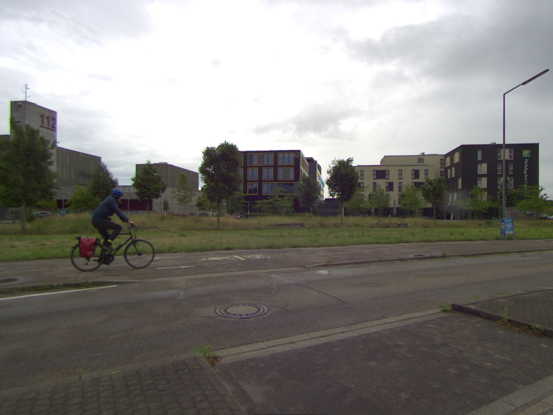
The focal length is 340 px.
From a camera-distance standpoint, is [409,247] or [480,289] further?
[409,247]

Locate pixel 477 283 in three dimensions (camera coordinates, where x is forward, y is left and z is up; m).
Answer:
(7.33, -4.45, -1.60)

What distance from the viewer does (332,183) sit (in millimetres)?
32249

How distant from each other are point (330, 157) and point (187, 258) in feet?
78.7

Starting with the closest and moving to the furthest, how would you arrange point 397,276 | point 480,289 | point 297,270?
1. point 480,289
2. point 397,276
3. point 297,270

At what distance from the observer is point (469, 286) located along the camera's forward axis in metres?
7.05

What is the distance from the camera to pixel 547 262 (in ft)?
33.5

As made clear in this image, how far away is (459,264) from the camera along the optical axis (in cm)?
986

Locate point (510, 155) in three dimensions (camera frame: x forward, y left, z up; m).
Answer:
(72.58, -51.29, 11.02)

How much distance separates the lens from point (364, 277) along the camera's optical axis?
26.0ft

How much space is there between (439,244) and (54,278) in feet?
46.5

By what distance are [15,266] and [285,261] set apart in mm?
7221

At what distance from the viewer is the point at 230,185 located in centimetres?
2716

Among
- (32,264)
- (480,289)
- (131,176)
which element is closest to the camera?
(480,289)

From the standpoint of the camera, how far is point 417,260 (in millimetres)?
10719

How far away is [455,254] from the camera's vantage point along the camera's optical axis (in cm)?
1227

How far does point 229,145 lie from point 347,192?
40.6 ft

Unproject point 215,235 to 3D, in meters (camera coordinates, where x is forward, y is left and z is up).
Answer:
(19.78, 3.50, -1.55)

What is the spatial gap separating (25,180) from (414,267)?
2380 centimetres

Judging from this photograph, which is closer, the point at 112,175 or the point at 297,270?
the point at 297,270

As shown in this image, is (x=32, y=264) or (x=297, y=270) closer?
(x=297, y=270)

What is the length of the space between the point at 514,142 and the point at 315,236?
7571 cm

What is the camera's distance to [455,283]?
7223 mm
